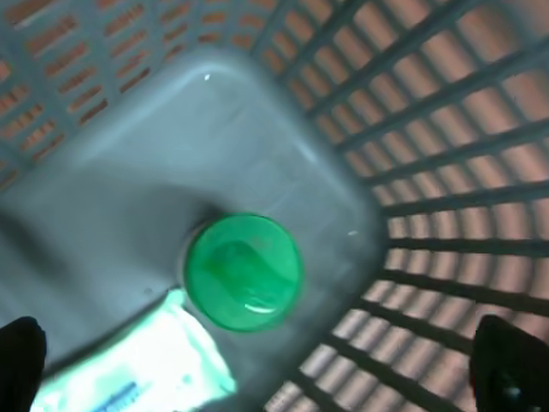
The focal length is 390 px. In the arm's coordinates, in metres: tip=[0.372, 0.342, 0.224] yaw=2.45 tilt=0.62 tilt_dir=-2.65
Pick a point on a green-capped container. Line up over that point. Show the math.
Green-capped container: pixel (243, 273)
Going straight down, the gripper lands at: (196, 296)
Gap right in the image ≈ 0.021 m
Gap up in the image ≈ 0.009 m
Image right, in the arm's axes = (cos(yaw), sin(yaw)) = (cos(2.45), sin(2.45)) = (-0.770, 0.638)
Image up, in the arm's axes = (-sin(yaw), cos(yaw)) = (-0.638, -0.770)
Move = gap right × image right + gap up × image up = 0.021 × (-0.770, 0.638) + 0.009 × (-0.638, -0.770) = (-0.022, 0.006) m
Target = tip + move = (0.372, 0.342) + (-0.022, 0.006) = (0.350, 0.348) m
Length of the move = √((-0.022)² + 0.006²) = 0.023 m
Already lined up (within 0.02 m)? 0.023 ≥ 0.02, so no
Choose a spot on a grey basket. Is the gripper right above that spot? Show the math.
Grey basket: pixel (485, 127)
Going straight down, the gripper lands at: (196, 296)
Gap right in the image ≈ 0.149 m
Gap up in the image ≈ 0.086 m
Image right, in the arm's axes = (cos(yaw), sin(yaw)) = (cos(2.45), sin(2.45)) = (-0.770, 0.638)
Image up, in the arm's axes = (-sin(yaw), cos(yaw)) = (-0.638, -0.770)
Move = gap right × image right + gap up × image up = 0.149 × (-0.770, 0.638) + 0.086 × (-0.638, -0.770) = (-0.170, 0.029) m
Target = tip + move = (0.372, 0.342) + (-0.170, 0.029) = (0.202, 0.371) m
Length of the move = √((-0.170)² + 0.029²) = 0.172 m
Lined up (within 0.02 m)? 0.172 ≥ 0.02, so no
